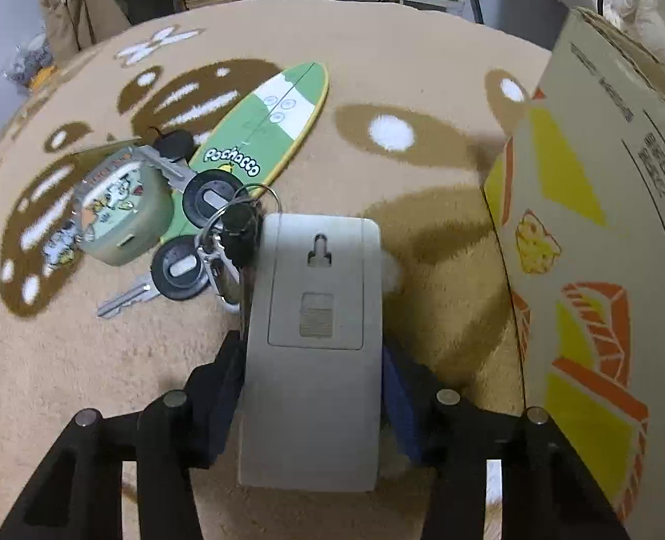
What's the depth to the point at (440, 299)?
around 131 millimetres

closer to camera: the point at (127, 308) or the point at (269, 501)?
the point at (269, 501)

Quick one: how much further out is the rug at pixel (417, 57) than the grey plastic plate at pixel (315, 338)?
around 96 millimetres

